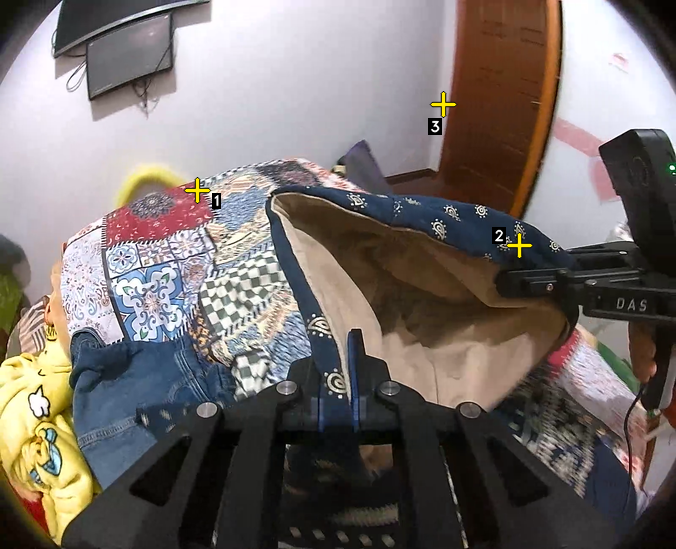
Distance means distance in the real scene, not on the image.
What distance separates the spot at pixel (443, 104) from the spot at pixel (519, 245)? approximately 2112 millimetres
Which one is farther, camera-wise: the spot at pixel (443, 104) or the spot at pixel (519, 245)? the spot at pixel (443, 104)
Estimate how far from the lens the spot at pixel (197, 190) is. approximately 505 millimetres
